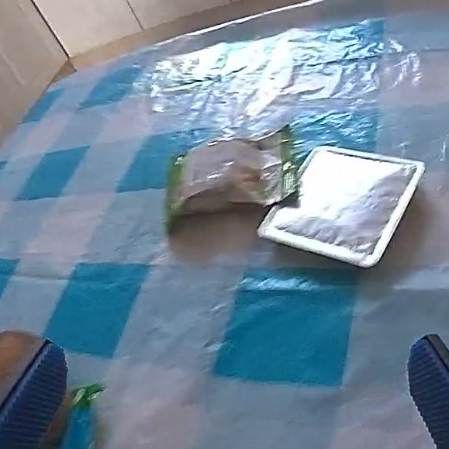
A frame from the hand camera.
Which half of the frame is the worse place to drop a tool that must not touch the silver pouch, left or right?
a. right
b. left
a
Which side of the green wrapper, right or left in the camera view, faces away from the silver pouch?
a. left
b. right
a
